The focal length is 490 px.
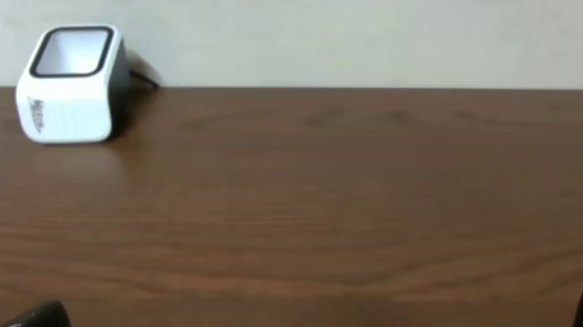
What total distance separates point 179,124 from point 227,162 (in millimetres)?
98

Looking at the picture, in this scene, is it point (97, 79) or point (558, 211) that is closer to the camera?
point (558, 211)

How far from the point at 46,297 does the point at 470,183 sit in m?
0.34

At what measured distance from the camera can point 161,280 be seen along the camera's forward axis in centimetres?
33.2

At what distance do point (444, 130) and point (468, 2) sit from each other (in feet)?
0.51

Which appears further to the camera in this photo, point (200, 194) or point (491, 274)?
point (200, 194)

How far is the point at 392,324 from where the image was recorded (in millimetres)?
293

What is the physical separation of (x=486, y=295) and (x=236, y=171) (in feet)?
0.77

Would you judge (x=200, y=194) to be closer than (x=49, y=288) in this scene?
No

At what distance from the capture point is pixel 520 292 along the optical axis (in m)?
0.31

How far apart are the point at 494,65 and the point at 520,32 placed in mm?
46

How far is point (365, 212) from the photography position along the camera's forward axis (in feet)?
1.27

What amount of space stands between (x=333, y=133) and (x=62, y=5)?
1.138ft

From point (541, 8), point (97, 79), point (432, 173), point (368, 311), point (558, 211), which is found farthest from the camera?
point (541, 8)

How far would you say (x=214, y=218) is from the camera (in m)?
0.39

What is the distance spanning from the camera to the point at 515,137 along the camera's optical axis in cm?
48.5

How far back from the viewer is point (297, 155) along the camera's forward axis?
46.8 cm

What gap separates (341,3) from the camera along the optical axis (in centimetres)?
55.0

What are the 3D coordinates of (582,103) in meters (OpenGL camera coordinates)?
(0.334, 0.069, -0.545)

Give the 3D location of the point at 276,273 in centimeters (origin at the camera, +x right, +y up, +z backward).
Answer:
(-1.0, -7.4, -33.5)

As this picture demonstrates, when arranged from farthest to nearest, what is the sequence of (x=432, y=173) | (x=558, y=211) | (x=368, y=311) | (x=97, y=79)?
1. (x=97, y=79)
2. (x=432, y=173)
3. (x=558, y=211)
4. (x=368, y=311)

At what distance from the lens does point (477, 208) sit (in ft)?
1.28

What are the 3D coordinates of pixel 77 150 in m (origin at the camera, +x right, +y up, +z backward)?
(-0.208, 0.013, -0.488)
